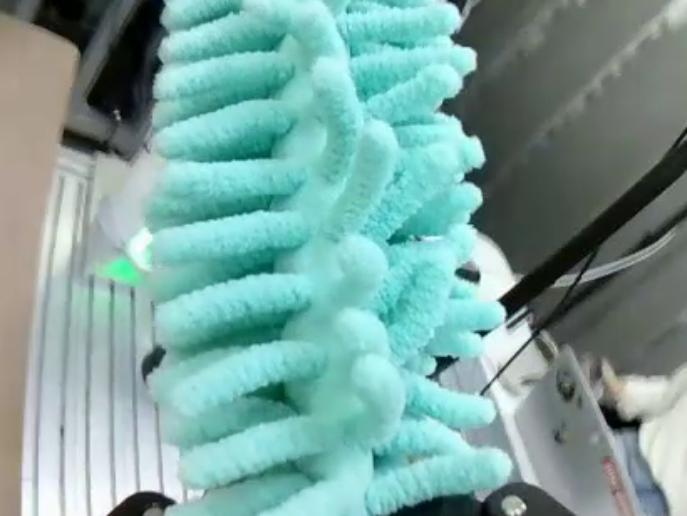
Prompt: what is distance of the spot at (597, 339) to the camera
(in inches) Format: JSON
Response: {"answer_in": 92.4}

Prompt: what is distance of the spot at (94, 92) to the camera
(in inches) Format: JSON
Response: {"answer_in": 75.0}

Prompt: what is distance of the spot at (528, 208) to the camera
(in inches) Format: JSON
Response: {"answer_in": 105.0}

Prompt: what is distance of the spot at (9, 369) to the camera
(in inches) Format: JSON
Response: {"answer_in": 18.5}

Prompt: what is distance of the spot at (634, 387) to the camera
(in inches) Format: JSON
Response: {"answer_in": 58.6}

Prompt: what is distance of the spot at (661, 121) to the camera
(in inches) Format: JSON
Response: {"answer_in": 88.8}

